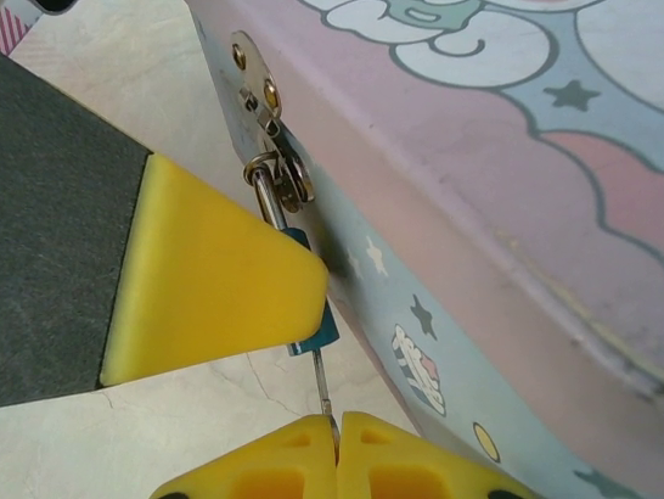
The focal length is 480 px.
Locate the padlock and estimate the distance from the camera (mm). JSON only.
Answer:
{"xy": [327, 330], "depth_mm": 94}

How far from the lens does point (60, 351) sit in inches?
2.60

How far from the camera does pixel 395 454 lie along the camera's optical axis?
0.240ft

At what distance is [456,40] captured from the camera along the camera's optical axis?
0.219 ft

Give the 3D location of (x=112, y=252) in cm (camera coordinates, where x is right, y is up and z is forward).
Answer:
(-3.1, 0.0, 6.7)

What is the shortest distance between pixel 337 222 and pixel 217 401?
13.2 centimetres

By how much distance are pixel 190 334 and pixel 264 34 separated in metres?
0.05

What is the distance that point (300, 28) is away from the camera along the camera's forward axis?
78 mm

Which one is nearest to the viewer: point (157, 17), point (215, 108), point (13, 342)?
point (13, 342)

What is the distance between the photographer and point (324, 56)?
0.237 feet

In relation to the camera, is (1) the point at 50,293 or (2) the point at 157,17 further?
(2) the point at 157,17

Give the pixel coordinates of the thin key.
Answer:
(324,386)

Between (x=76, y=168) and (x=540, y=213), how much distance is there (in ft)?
0.20

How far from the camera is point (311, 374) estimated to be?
0.18 m

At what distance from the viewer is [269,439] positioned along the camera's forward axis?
0.257 ft

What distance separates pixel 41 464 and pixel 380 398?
0.578 ft

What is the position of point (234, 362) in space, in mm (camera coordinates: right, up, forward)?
(-41, -48, 201)

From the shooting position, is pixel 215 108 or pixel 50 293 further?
pixel 215 108

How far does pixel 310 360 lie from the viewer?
0.18m
